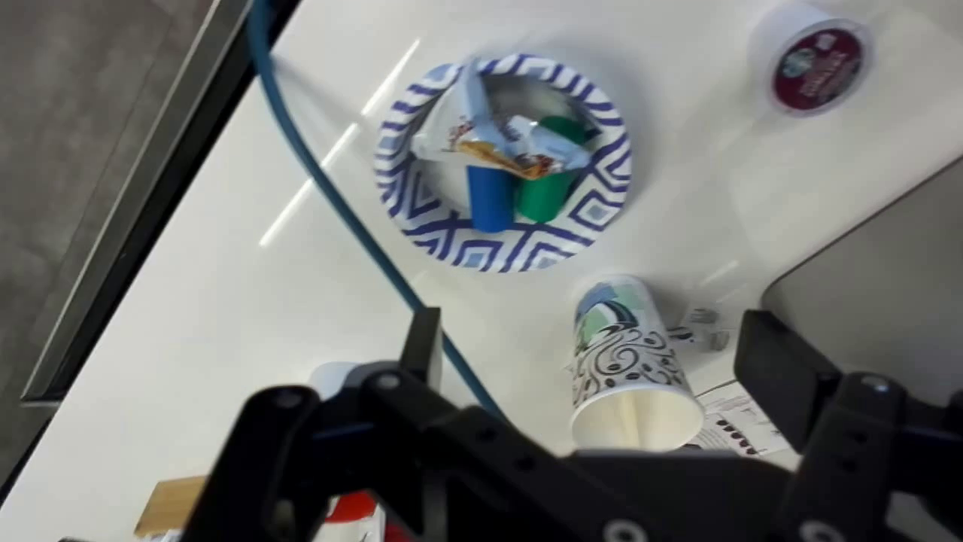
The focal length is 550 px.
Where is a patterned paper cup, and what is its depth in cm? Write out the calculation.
Location: (624, 354)
Opposite edges: (570, 364), (679, 363)
Span in the image = √((679 − 570)² + (364 − 363)²) = 109 px
Real span ≈ 7.2 cm
Depth = focal length × real span ÷ span in the image = 550 × 7.2 ÷ 109 = 36.3 cm
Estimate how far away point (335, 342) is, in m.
0.487
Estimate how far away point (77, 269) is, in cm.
167.7
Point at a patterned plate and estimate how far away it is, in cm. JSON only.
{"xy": [613, 161], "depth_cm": 31.8}
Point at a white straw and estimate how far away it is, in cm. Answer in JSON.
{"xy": [627, 422], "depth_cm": 39.9}
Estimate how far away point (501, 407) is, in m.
0.555
